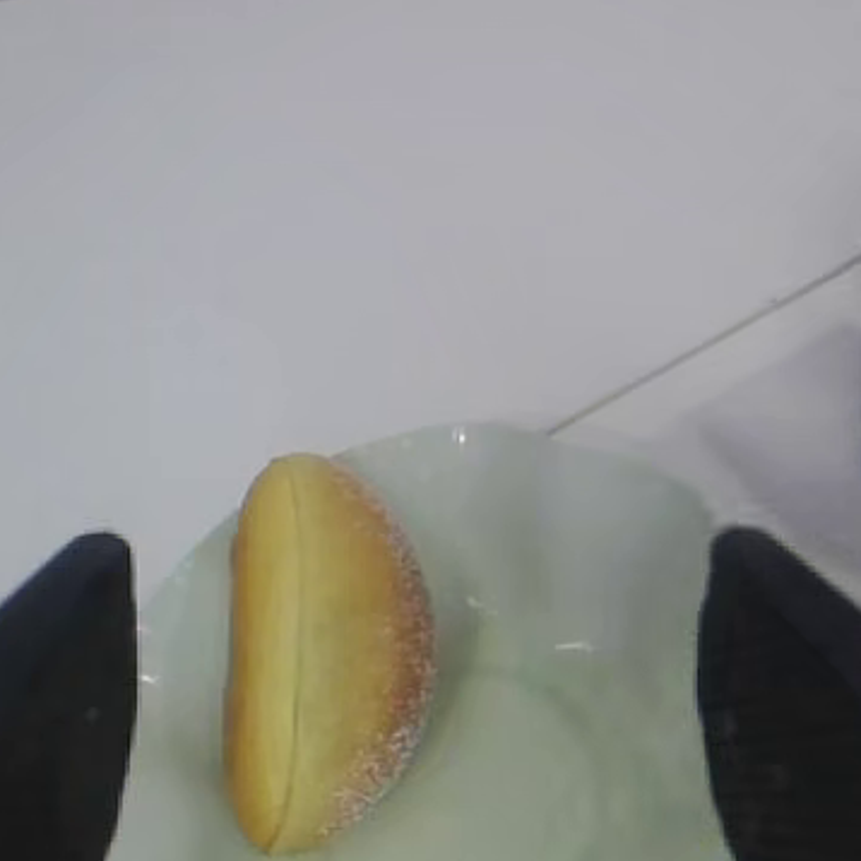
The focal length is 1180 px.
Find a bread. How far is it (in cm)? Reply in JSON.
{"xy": [321, 650], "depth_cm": 34.6}
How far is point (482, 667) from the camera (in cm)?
39.9
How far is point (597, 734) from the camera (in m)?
0.375
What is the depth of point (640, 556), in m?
0.369
